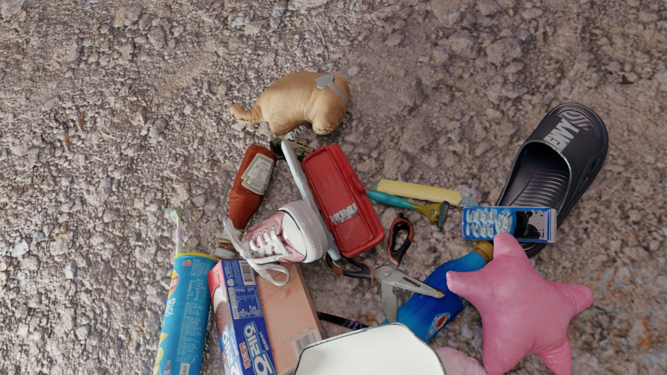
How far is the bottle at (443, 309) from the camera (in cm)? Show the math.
Opposite edges: (409, 328), (493, 245)
Real span parallel to the image plane: about 16.2 cm
Apparent span = sqrt((493 - 409)^2 + (328 - 245)^2) = 118 px
Focal length: about 480 px
Distance from the camera = focal length * real span / apparent span = 480 * 16.2 / 118 = 65.9 cm
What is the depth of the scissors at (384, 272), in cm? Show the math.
Opposite edges: (397, 216), (443, 297)
Real span parallel to the image plane: about 13.6 cm
Apparent span = sqrt((443 - 397)^2 + (297 - 216)^2) = 93 px
Distance from the camera = focal length * real span / apparent span = 480 * 13.6 / 93 = 70.2 cm
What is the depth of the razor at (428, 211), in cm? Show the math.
Opposite edges: (366, 193), (446, 213)
Real span parallel to the image plane: about 13.1 cm
Apparent span = sqrt((446 - 366)^2 + (213 - 193)^2) = 82 px
Distance from the camera = focal length * real span / apparent span = 480 * 13.1 / 82 = 76.7 cm
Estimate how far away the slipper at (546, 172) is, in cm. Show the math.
Opposite edges: (579, 103), (535, 205)
Real span parallel to the image plane: about 16.1 cm
Apparent span = sqrt((579 - 535)^2 + (205 - 103)^2) = 111 px
Distance from the camera = focal length * real span / apparent span = 480 * 16.1 / 111 = 69.6 cm
